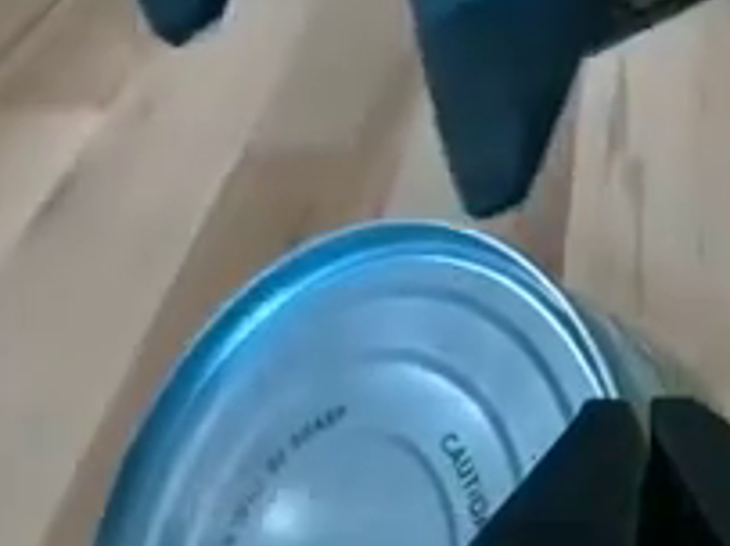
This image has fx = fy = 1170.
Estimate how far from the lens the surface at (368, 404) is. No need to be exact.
0.14 m
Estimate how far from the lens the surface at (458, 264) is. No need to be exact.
0.14 m
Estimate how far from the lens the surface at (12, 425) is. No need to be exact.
0.25 m
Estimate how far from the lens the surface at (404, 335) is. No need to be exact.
0.14 m
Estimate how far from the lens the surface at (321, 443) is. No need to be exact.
0.15 m
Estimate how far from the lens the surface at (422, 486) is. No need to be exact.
0.14 m
